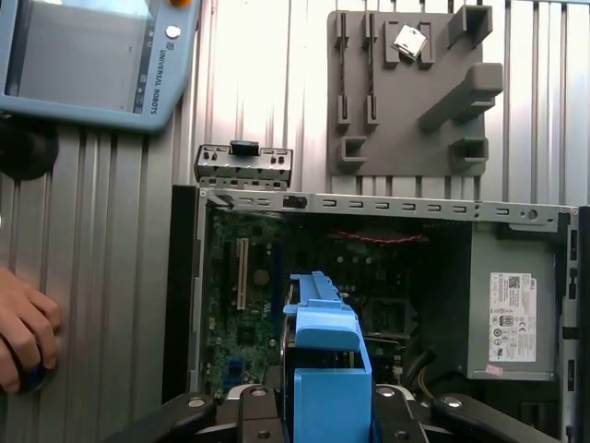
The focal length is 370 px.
Operator: Estimate the true distance between the point at <447, 193> and the point at <306, 132>. In millimeters, please. Just the number.
Robot: 204
Operator: Can you measure the point at <18, 106> to the point at <261, 235>? In millimeters, please. Just the number.
Robot: 328
Operator: Give the depth of the point at <306, 132> relative to the camera. In millimeters, please. Just the number.
Robot: 479
Operator: Which sits in front relative to the camera, the point at <261, 235> or the point at <501, 320>?
Robot: point at <501, 320>
Operator: I want to know how far the point at <110, 120> is from the camera. In millimeters, please. Just the number.
Robot: 436
